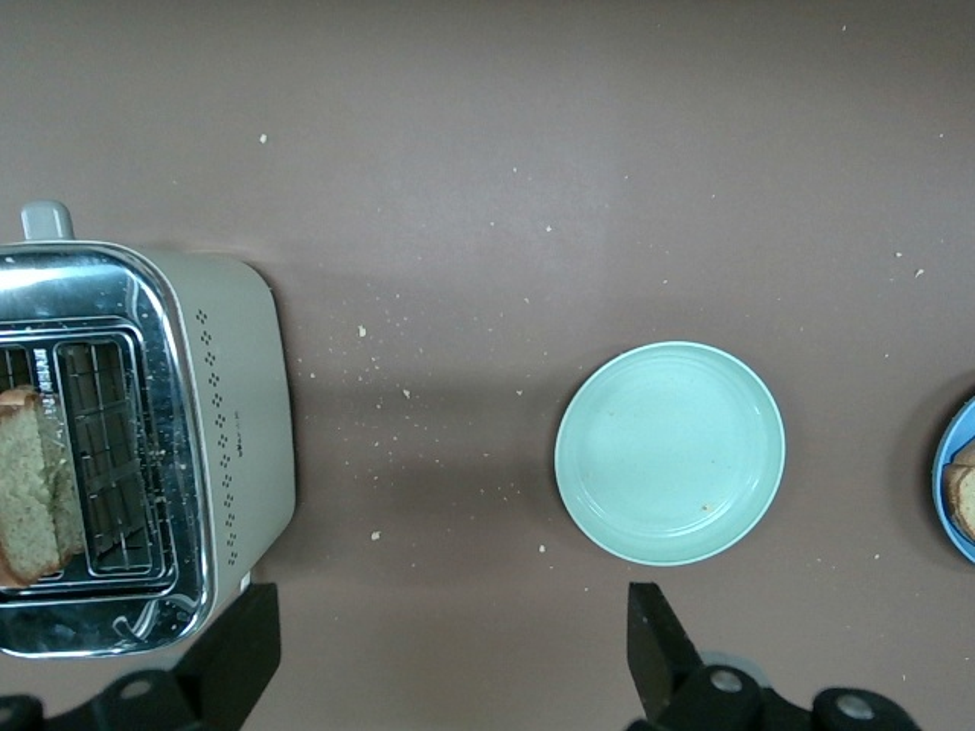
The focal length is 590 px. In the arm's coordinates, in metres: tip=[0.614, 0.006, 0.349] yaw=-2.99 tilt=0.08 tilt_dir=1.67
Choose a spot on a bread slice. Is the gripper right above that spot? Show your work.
Bread slice: pixel (31, 486)
Spot straight below the gripper: (482, 375)
Offset right in the image ≈ -0.247 m
Offset up in the image ≈ -0.024 m
Image right, in the arm's axes = (cos(yaw), sin(yaw)) = (cos(-2.99), sin(-2.99)) = (-0.989, -0.151)
Image up, in the arm's axes = (-sin(yaw), cos(yaw)) = (0.151, -0.989)
Move = offset right * image right + offset up * image up = -0.247 * (-0.989, -0.151) + (-0.024) * (0.151, -0.989) = (0.241, 0.061) m
Target = tip + move = (0.614, 0.006) + (0.241, 0.061) = (0.855, 0.067) m
Distance to move = sqrt(0.241^2 + 0.061^2) = 0.249 m
Lined up (within 0.02 m)? 0.249 >= 0.02, so no
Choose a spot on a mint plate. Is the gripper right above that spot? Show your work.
Mint plate: pixel (671, 453)
Spot straight below the gripper: (482, 375)
Offset right in the image ≈ 0.166 m
Offset up in the image ≈ -0.072 m
Image right, in the arm's axes = (cos(yaw), sin(yaw)) = (cos(-2.99), sin(-2.99)) = (-0.989, -0.151)
Image up, in the arm's axes = (-sin(yaw), cos(yaw)) = (0.151, -0.989)
Move = offset right * image right + offset up * image up = 0.166 * (-0.989, -0.151) + (-0.072) * (0.151, -0.989) = (-0.175, 0.046) m
Target = tip + move = (0.614, 0.006) + (-0.175, 0.046) = (0.439, 0.052) m
Distance to move = sqrt((-0.175)^2 + 0.046^2) = 0.181 m
Lined up (within 0.02 m)? 0.181 >= 0.02, so no
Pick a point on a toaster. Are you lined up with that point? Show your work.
Toaster: pixel (139, 453)
Spot straight below the gripper: (482, 375)
Offset right in the image ≈ -0.193 m
Offset up in the image ≈ -0.009 m
Image right, in the arm's axes = (cos(yaw), sin(yaw)) = (cos(-2.99), sin(-2.99)) = (-0.989, -0.151)
Image up, in the arm's axes = (-sin(yaw), cos(yaw)) = (0.151, -0.989)
Move = offset right * image right + offset up * image up = -0.193 * (-0.989, -0.151) + (-0.009) * (0.151, -0.989) = (0.190, 0.038) m
Target = tip + move = (0.614, 0.006) + (0.190, 0.038) = (0.804, 0.044) m
Distance to move = sqrt(0.190^2 + 0.038^2) = 0.194 m
Lined up (within 0.02 m)? 0.194 >= 0.02, so no
